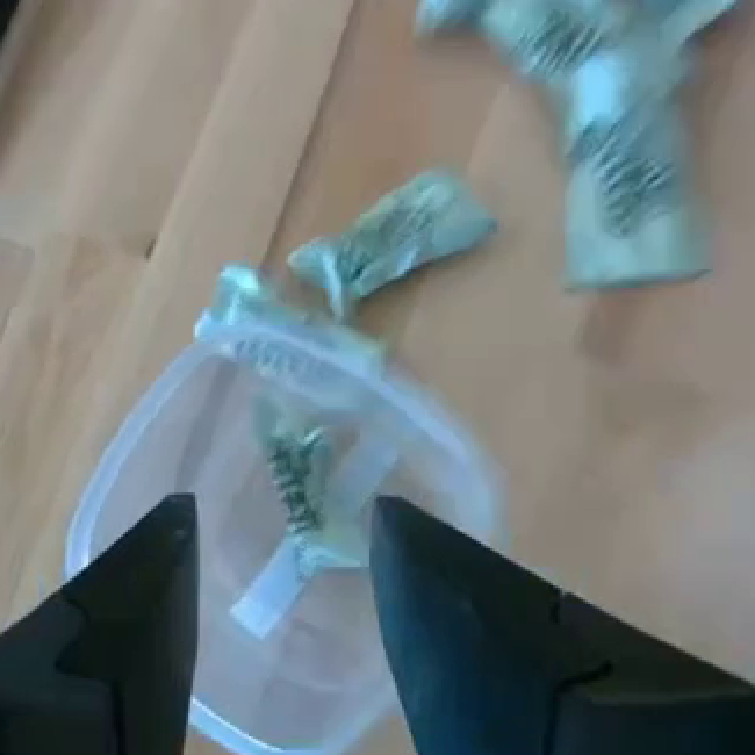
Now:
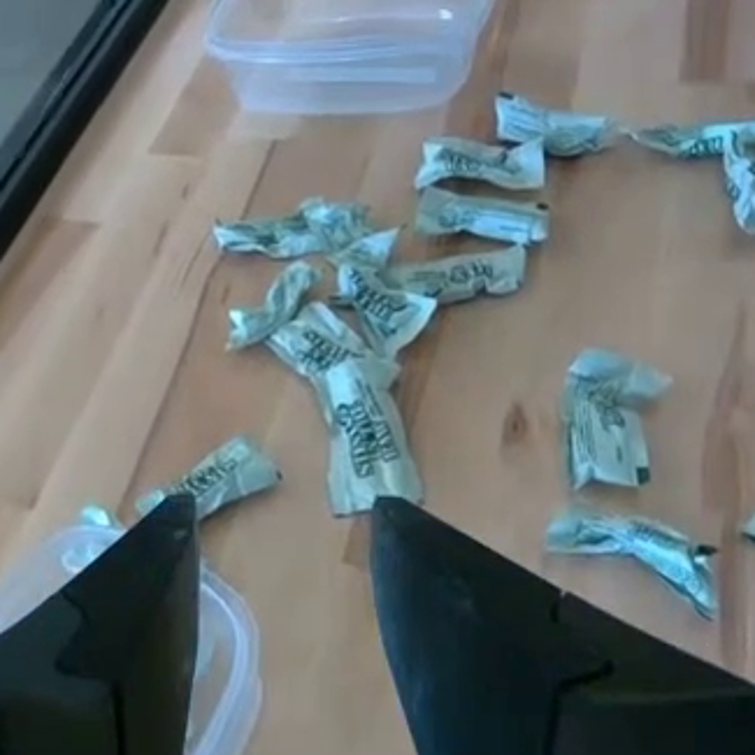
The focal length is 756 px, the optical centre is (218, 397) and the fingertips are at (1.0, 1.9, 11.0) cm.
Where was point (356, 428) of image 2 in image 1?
[610, 166]
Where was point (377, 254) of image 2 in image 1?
out of view
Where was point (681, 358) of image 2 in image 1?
out of view
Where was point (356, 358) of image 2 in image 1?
[617, 51]
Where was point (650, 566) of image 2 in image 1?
out of view
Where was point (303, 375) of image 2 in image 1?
[531, 77]
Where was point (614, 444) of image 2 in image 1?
out of view
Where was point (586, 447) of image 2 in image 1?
out of view
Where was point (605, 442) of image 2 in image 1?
out of view
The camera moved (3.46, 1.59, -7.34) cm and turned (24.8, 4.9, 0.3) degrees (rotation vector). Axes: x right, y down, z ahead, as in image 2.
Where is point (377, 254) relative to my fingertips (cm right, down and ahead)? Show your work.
Match in image 1: out of view, so can't triangulate
Depth by eye ~ 32.3 cm
Right of the camera = (x - centre x) * depth / focal length = (377 - 218) * 32.3 / 756 = 6.8 cm
Down from the camera = (y - centre y) * depth / focal length = (254 - 397) * 32.3 / 756 = -6.1 cm
From the fingertips = (right, down, depth) - fingertips = (6.8, -6.1, 32.3) - (1.0, 1.9, 11.0) = (5.8, -8.0, 21.3) cm
Between the fingers? no
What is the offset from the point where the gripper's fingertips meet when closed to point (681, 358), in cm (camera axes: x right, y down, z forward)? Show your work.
Match in image 1: out of view, so can't triangulate
Depth by eye ~ 27.3 cm
Right of the camera ~ 16.9 cm
Down from the camera ~ -1.4 cm
From the fingertips = (right, down, depth) - fingertips = (16.9, -1.4, 27.3) - (1.0, 1.9, 11.0) = (15.9, -3.3, 16.3) cm
Between the fingers? no
